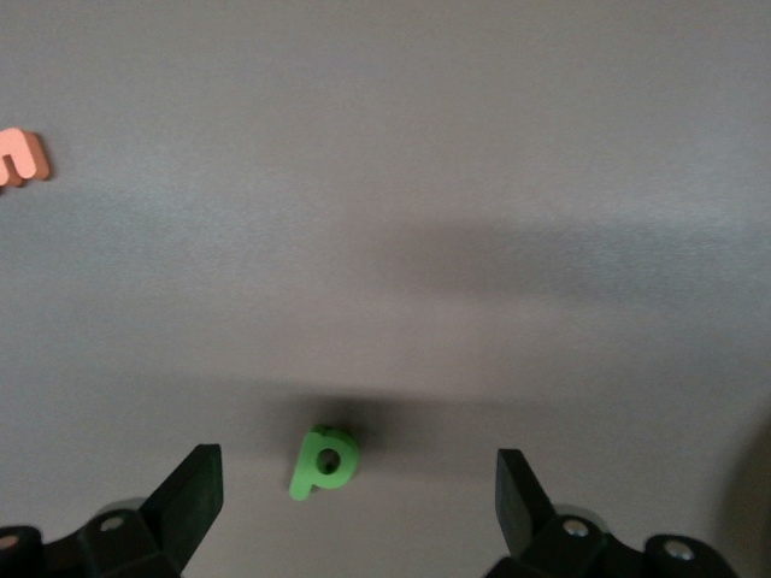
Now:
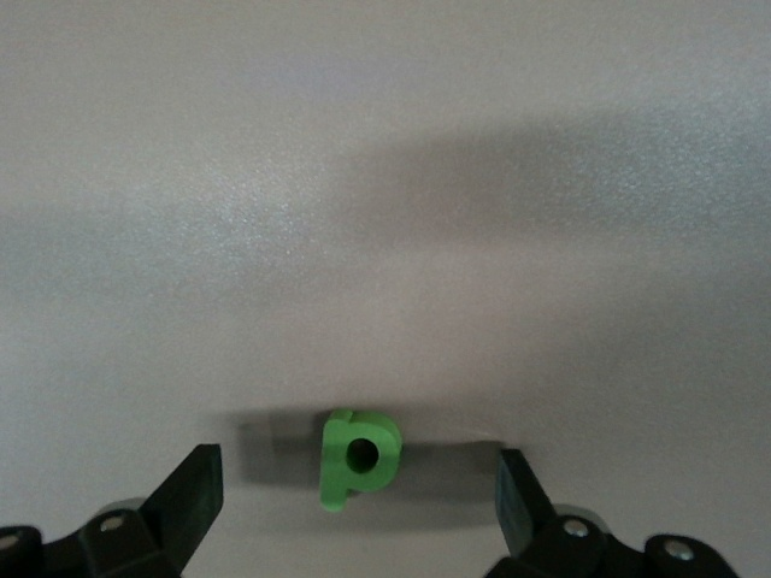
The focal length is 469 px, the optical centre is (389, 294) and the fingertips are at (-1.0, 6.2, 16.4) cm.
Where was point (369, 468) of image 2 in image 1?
[332, 471]
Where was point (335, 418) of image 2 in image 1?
[312, 431]
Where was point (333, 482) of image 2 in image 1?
[302, 478]
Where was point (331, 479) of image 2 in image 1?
[302, 476]
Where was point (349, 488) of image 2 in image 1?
[314, 484]
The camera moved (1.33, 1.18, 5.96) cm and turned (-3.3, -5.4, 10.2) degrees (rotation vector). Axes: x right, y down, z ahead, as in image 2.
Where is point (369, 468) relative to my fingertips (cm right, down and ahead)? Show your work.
Same point in image 1: (332, 471)
Lens distortion: small
Without the rotation = (332, 471) rotated by (3.3, 5.4, -10.2) degrees = (406, 443)
Shift in x = 406 - 369 = 37 px
Pixels from centre = 406 - 389 = 17 px
Depth = (focal length * move right - pixels from centre * move ahead) / shift = (469 * 1.33 - 17 * 5.96) / 37 = (623.77 - 101.32) / 37 = 522.45 / 37 = 14.1 cm
Right of the camera = (x - centre x) * depth / focal length = (369 - 389) * 14.1 / 469 = -0.6 cm
Down from the camera = (y - centre y) * depth / focal length = (468 - 294) * 14.1 / 469 = 5.2 cm
From the fingertips = (right, down, depth) - fingertips = (-0.6, 5.2, 14.1) - (-1.0, 6.2, 16.4) = (0.4, -1.0, -2.3) cm
If I closed now, would that point be between the fingertips? maybe
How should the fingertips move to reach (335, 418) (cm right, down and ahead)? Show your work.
Same point in image 1: (312, 431)
Lens distortion: small
Without the rotation = (312, 431) rotated by (3.3, 5.4, -10.2) degrees = (380, 408)
Shift in x = 380 - 335 = 45 px
Pixels from centre = 380 - 389 = -9 px
Depth = (focal length * move right - pixels from centre * move ahead) / shift = (469 * 1.33 - (-9) * 5.96) / 45 = (623.77 - (-53.64)) / 45 = 677.41 / 45 = 15.1 cm
Right of the camera = (x - centre x) * depth / focal length = (335 - 389) * 15.1 / 469 = -1.7 cm
Down from the camera = (y - centre y) * depth / focal length = (418 - 294) * 15.1 / 469 = 4.0 cm
From the fingertips = (right, down, depth) - fingertips = (-1.7, 4.0, 15.1) - (-1.0, 6.2, 16.4) = (-0.7, -2.2, -1.3) cm
If I closed now, would that point be between the fingertips? no
